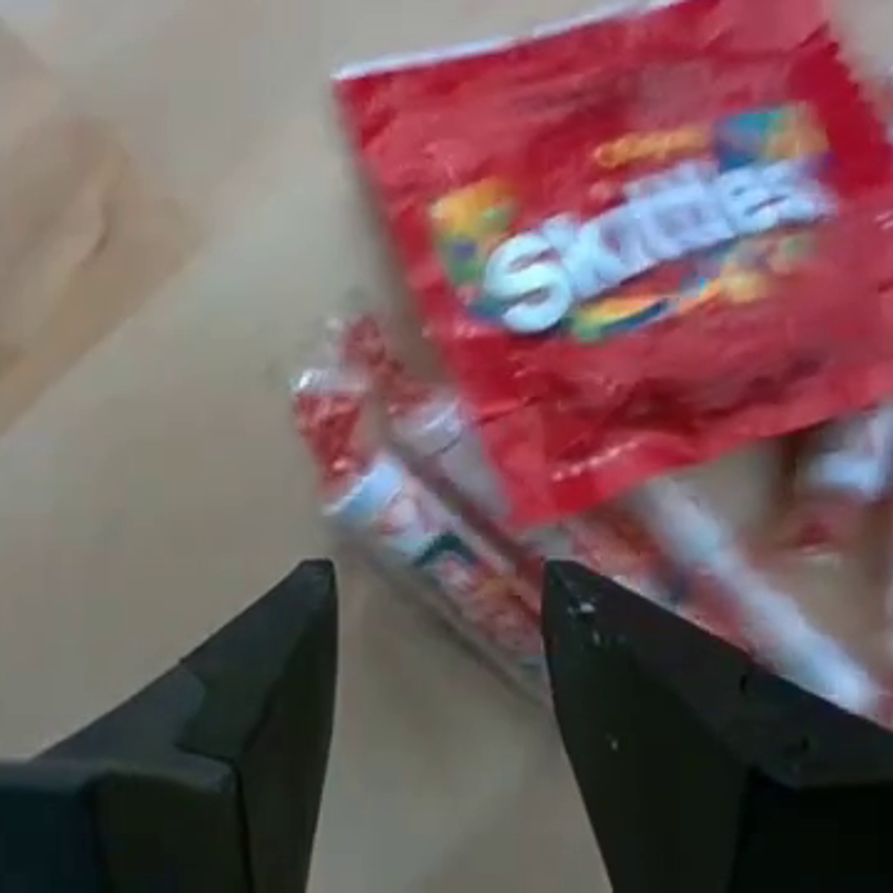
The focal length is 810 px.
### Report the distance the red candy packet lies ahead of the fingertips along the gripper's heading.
2 centimetres

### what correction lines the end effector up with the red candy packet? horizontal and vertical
Right: 4 centimetres / up: 4 centimetres

